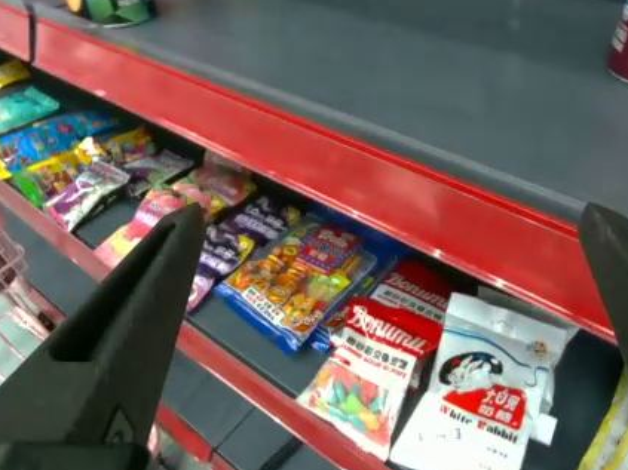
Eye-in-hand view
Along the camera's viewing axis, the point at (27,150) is 994mm out.
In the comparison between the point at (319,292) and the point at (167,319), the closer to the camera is the point at (167,319).
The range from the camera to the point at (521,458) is 503mm.
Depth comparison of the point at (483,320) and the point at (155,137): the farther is the point at (155,137).
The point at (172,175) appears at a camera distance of 946mm.
